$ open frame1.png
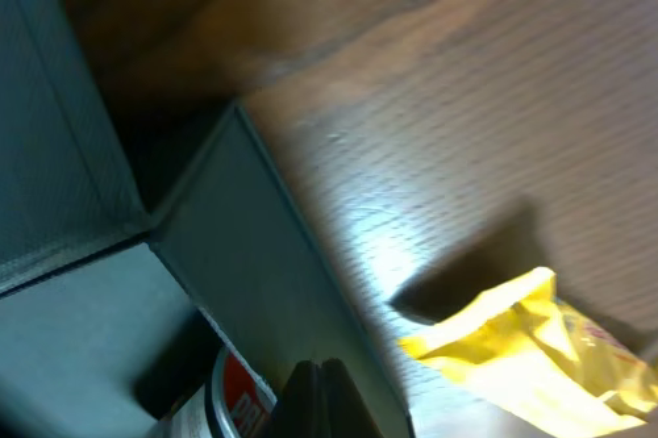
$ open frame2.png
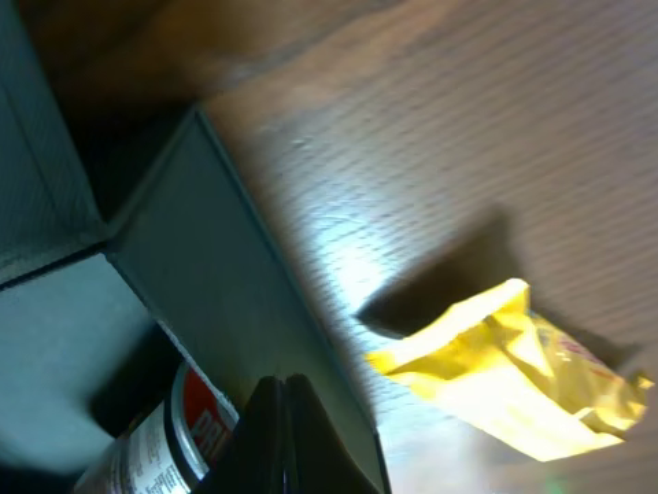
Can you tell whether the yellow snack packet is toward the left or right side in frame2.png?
right
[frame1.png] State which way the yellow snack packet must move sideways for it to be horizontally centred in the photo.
left
